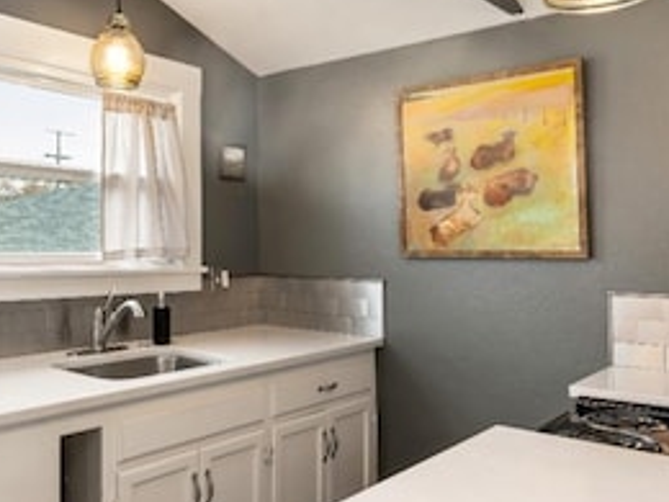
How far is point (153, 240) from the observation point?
2742 mm

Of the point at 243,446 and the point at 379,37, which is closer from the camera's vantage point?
the point at 243,446

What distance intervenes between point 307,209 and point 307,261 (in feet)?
0.80

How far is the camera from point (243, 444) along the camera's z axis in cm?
229

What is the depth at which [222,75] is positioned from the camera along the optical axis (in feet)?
10.5

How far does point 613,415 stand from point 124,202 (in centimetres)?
186

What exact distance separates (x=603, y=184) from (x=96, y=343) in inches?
75.7

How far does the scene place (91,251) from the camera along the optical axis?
259cm

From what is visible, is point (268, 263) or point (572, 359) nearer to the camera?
point (572, 359)

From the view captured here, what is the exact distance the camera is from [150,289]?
2714mm

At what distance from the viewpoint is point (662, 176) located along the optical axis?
2501mm

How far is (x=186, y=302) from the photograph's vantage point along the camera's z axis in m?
3.00

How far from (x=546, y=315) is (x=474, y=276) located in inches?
12.2

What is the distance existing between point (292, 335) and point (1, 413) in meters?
1.63

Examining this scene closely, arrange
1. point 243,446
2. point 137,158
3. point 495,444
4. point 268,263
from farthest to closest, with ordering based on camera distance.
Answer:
1. point 268,263
2. point 137,158
3. point 243,446
4. point 495,444

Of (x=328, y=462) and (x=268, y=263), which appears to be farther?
(x=268, y=263)

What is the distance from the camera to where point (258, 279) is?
3.44m

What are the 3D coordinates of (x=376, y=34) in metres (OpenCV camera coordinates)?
(0.16, -0.91, 2.98)

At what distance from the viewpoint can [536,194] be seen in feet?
8.88

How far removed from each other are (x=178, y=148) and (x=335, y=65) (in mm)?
829

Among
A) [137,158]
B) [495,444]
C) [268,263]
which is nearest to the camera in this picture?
[495,444]

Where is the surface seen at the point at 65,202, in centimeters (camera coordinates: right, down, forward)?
(-104, -19, 252)

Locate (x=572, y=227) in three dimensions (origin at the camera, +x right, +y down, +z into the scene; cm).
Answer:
(84, -8, 263)
